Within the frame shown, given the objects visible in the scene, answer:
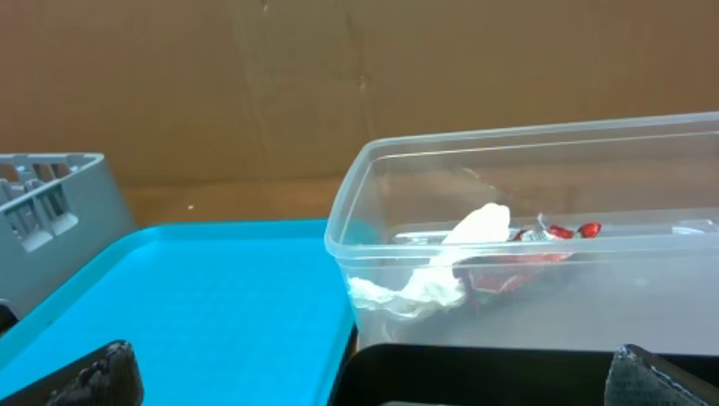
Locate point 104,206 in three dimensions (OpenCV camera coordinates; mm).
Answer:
(-287, 3, 557)

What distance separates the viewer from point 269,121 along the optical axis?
0.652m

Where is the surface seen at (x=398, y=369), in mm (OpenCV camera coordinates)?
(25, 103, 305)

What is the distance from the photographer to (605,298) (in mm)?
278

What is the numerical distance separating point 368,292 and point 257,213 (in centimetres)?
32.2

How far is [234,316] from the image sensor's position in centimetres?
41.9

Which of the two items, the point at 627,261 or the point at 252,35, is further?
the point at 252,35

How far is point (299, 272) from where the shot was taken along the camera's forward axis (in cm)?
46.1

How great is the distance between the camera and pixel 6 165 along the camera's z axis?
657mm

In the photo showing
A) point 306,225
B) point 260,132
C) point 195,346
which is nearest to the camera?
point 195,346

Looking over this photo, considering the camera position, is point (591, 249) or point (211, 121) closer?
point (591, 249)

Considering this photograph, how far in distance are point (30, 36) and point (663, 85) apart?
2.666 feet

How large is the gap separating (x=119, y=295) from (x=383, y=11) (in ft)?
1.344

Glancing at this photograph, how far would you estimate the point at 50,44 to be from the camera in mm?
676

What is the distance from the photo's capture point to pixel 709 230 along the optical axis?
0.403 m

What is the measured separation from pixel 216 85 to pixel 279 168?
0.451 ft

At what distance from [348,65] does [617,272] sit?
0.416 meters

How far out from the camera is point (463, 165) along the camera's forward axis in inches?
17.56

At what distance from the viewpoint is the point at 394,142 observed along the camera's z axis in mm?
439

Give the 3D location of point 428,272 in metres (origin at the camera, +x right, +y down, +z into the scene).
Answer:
(0.041, 0.041, 0.290)

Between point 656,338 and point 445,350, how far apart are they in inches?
4.91

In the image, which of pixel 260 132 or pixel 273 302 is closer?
pixel 273 302

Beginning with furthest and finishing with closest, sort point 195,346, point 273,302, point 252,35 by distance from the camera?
point 252,35 > point 273,302 > point 195,346
